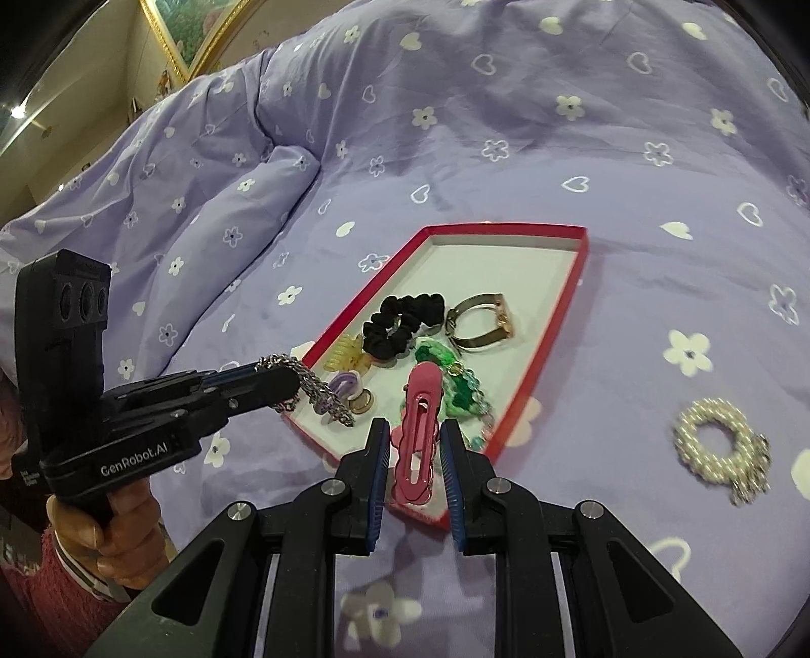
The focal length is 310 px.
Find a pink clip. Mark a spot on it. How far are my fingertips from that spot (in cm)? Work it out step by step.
Where the fingertips would meet: at (413, 433), depth: about 12.9 cm
Pink clip: at (417, 435), depth: about 11.9 cm
Ahead = object depth - fingertip depth = 11.9 - 12.9 = -1.0 cm
Right of the fingertips: about 0.1 cm
Down from the fingertips: about -0.2 cm
Total distance = sqrt(ahead^2 + right^2 + down^2) = sqrt((-1.0)^2 + 0.1^2 + (-0.2)^2) = 1.0 cm
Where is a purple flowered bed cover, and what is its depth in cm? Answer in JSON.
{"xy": [251, 202], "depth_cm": 56.8}
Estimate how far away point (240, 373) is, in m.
0.15
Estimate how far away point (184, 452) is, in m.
0.09
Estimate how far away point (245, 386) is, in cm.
14.0
